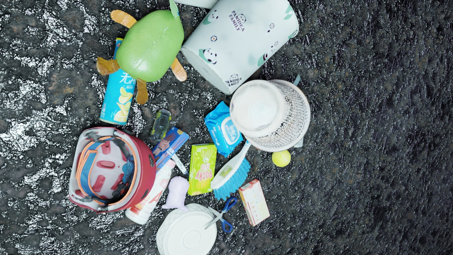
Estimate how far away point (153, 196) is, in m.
0.900
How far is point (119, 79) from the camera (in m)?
0.793
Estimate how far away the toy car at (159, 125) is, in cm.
91.9
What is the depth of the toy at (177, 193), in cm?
98.4
